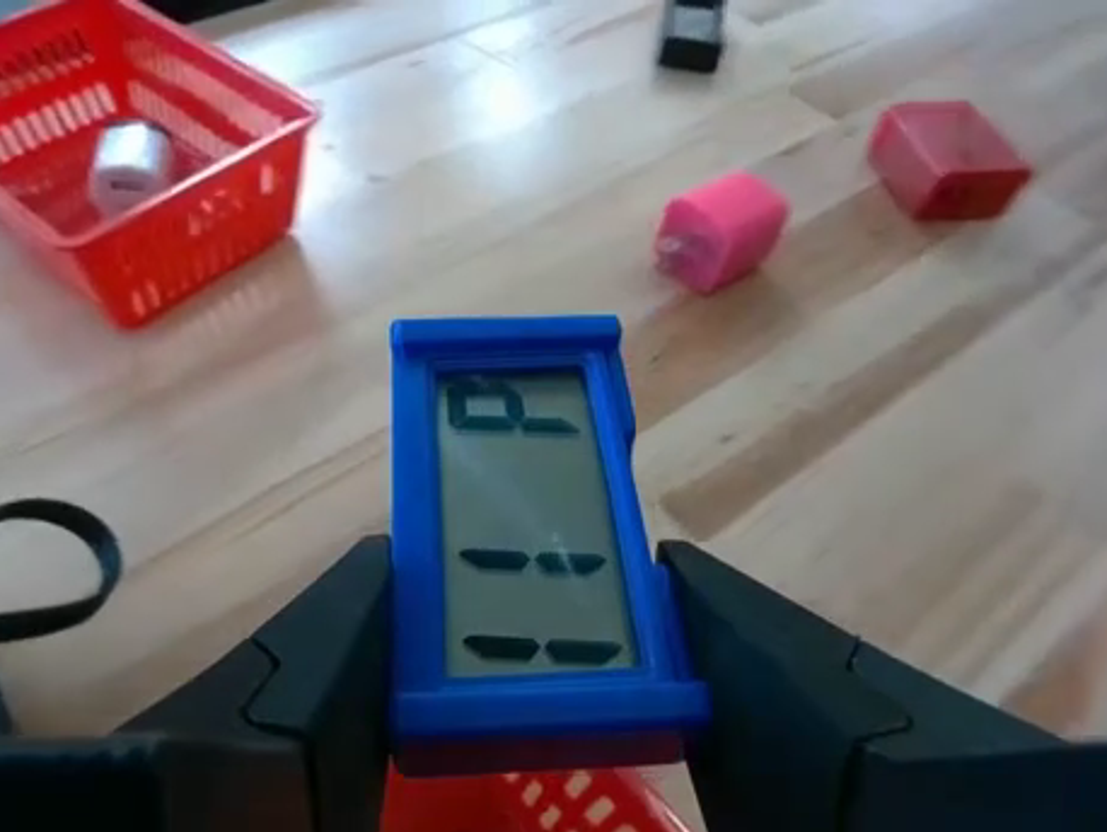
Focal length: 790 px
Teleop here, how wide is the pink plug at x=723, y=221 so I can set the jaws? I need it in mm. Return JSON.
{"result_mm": 51}
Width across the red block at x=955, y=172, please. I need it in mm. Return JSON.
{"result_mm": 70}
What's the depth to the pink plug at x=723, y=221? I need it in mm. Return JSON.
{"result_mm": 302}
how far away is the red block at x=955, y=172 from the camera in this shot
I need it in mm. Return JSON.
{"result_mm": 339}
